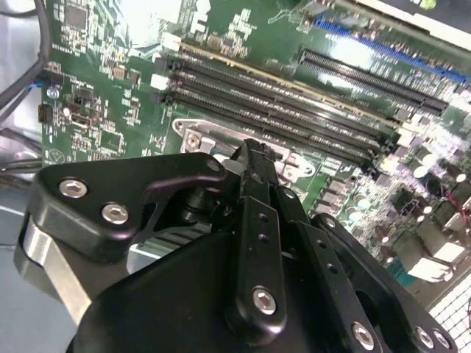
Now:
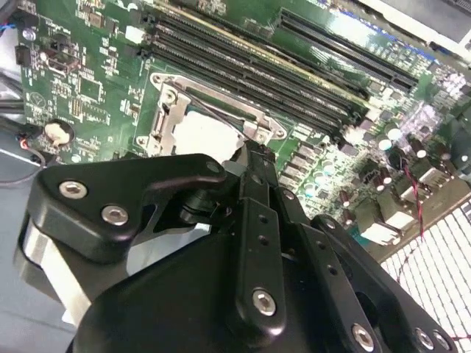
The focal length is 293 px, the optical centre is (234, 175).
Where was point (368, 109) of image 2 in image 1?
[399, 136]
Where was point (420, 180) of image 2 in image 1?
[463, 206]
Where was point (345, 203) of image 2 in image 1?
[384, 239]
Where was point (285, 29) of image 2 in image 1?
[308, 65]
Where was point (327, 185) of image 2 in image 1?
[361, 221]
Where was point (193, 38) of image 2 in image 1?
[216, 82]
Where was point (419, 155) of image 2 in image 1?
[458, 180]
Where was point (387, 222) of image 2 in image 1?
[435, 256]
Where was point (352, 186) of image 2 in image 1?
[388, 220]
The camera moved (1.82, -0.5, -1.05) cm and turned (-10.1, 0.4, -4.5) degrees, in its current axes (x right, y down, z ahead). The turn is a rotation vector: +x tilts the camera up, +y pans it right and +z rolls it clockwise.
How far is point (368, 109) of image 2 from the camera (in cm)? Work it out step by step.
In image 1: (399, 136)
Lens distortion: small
Without the rotation = (399, 136) rotated by (10.1, -0.4, 4.5) degrees = (407, 96)
Shift in x = 407 - 368 = 39 px
Pixels from centre = 407 - 234 = 173 px
Depth = (focal length × move right - pixels from centre × move ahead) / shift = (293 × 1.82 - 173 × (-1.05)) / 39 = (533.26 - (-181.65)) / 39 = 714.91 / 39 = 18.3 cm
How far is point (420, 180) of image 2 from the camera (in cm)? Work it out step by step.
In image 1: (463, 206)
Lens distortion: small
Without the rotation = (463, 206) rotated by (10.1, -0.4, 4.5) degrees = (457, 172)
Shift in x = 457 - 420 = 37 px
Pixels from centre = 457 - 234 = 223 px
Depth = (focal length × move right - pixels from centre × move ahead) / shift = (293 × 1.82 - 223 × (-1.05)) / 37 = (533.26 - (-234.15)) / 37 = 767.41 / 37 = 20.7 cm
